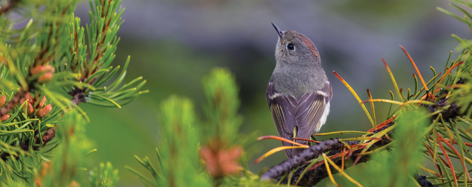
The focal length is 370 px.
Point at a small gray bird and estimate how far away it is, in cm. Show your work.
Location: (298, 89)
Opposite edges: (295, 31), (300, 151)
Size in the image = √((300 - 295)² + (151 - 31)²) = 120 px
Physical size ≈ 7.8 cm
Distance = focal length × physical size / size in the image = 370 × 7.8 / 120 = 24.1 cm
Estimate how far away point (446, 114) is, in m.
0.103
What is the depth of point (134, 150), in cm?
30.6
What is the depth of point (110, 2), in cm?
11.4
